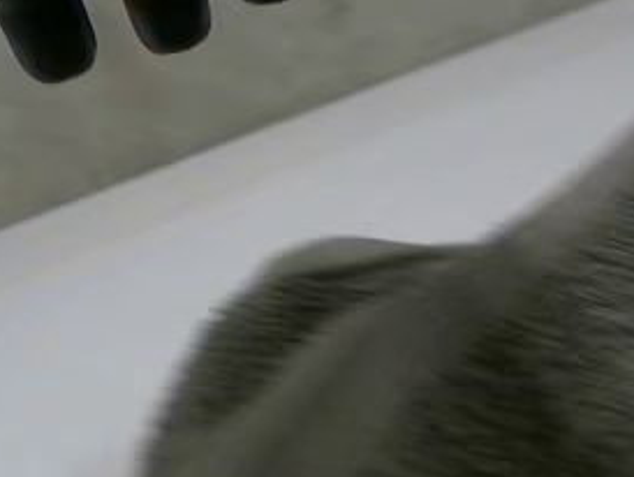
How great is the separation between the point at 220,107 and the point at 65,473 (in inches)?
16.62

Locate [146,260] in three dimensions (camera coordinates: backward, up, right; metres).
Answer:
(-0.503, -0.012, -0.090)

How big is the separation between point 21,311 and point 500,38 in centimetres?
47.3

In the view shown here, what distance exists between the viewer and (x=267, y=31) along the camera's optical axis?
27.60 inches

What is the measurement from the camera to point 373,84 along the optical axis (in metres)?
0.740

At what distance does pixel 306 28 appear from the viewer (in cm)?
71.2

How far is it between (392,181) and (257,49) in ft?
0.788

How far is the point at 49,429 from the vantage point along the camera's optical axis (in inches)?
13.83

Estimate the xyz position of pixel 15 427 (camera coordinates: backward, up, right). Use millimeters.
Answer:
(-360, -73, -114)

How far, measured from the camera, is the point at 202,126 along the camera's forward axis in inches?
27.30

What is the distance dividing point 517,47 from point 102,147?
0.332 meters

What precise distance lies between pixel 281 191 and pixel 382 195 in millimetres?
83

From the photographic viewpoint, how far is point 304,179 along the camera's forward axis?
21.83 inches

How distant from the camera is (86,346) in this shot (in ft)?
1.373

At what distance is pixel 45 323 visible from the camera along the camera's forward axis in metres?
0.463

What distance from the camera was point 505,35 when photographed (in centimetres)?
78.1

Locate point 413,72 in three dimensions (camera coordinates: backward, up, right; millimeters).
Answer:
(-746, 135, 79)
